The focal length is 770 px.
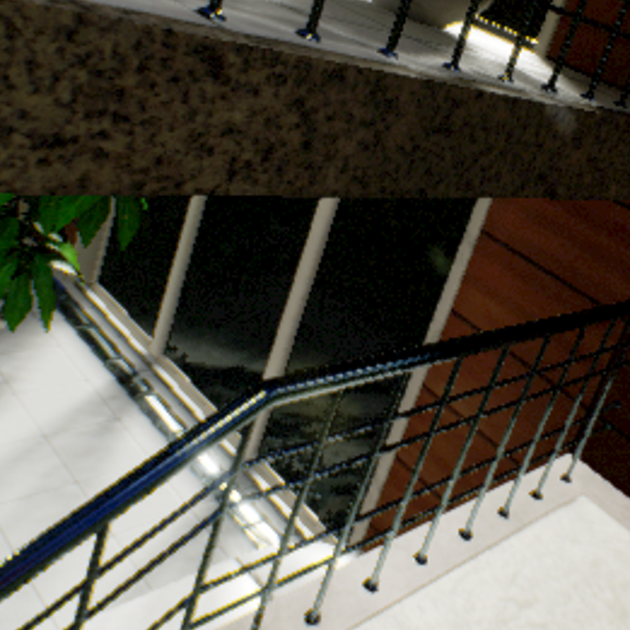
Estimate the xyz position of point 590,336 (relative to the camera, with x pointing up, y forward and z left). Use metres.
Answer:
(-0.11, 3.68, -1.36)

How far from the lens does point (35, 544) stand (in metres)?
1.74

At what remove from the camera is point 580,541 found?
10.7ft

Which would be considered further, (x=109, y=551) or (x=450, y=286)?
(x=109, y=551)

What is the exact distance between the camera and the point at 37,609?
4.73 meters

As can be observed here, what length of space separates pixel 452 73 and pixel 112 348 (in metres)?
5.42

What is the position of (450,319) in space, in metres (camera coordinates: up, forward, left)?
(-0.02, 4.36, -0.78)

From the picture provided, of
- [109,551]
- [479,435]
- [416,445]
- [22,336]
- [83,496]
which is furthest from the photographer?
[22,336]

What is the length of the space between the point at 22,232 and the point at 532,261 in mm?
4017

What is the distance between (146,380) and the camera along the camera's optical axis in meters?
6.68

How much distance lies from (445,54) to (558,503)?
2.14m

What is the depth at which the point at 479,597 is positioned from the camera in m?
2.88

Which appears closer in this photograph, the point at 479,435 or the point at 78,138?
the point at 78,138

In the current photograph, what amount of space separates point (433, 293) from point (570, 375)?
1.13m

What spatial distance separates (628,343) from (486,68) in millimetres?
1592

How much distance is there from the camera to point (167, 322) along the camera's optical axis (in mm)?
6840

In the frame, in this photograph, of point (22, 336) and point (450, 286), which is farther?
point (22, 336)

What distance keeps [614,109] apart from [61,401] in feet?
15.8

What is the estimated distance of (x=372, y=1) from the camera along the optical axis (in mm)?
3147

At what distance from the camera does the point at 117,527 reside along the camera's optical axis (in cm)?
532

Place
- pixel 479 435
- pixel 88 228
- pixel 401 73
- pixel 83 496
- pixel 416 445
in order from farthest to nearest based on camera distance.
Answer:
pixel 88 228 > pixel 83 496 > pixel 416 445 > pixel 479 435 > pixel 401 73

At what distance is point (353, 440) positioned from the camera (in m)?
5.33

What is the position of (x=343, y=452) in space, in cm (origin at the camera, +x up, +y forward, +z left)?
(-88, 542, -25)
